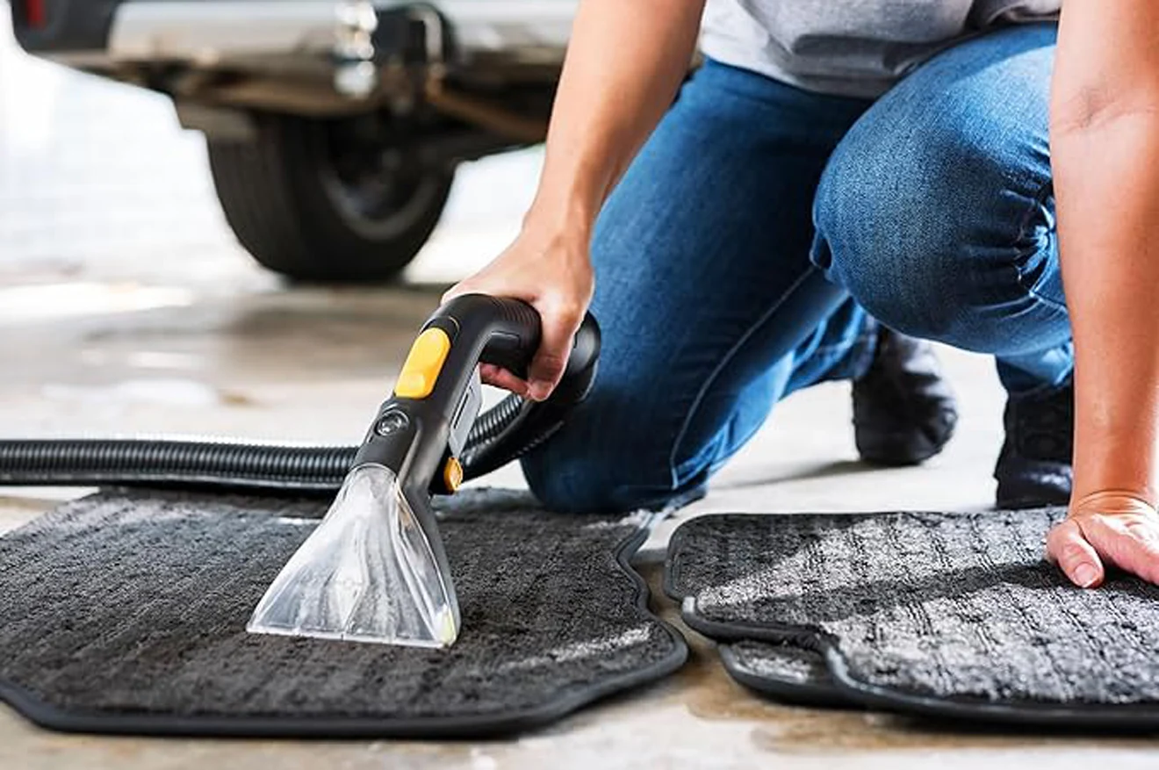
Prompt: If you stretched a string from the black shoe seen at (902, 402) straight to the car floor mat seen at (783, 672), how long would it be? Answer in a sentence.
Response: I get 69 cm.

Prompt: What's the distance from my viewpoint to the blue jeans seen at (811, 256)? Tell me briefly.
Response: 180 cm from the camera.

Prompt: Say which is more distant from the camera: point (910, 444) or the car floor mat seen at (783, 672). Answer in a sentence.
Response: It would be point (910, 444).

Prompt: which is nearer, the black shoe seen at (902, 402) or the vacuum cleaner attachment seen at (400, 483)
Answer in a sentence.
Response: It's the vacuum cleaner attachment.

